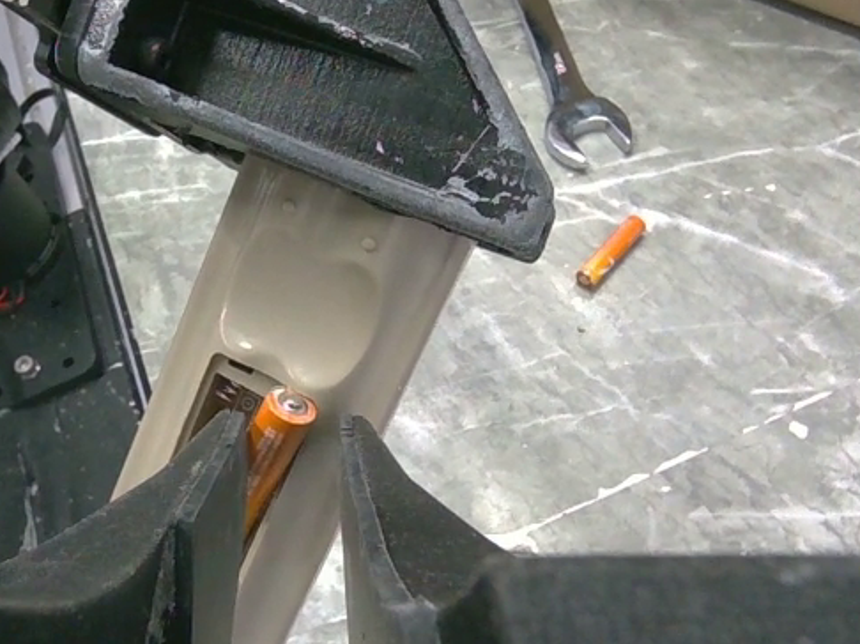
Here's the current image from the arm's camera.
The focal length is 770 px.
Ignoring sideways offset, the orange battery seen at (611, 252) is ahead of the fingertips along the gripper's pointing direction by 7.3 inches.
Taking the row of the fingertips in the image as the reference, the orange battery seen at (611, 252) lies above it.
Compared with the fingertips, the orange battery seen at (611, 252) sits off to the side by 5.7 inches to the right.
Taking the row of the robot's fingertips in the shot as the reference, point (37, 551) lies below it.
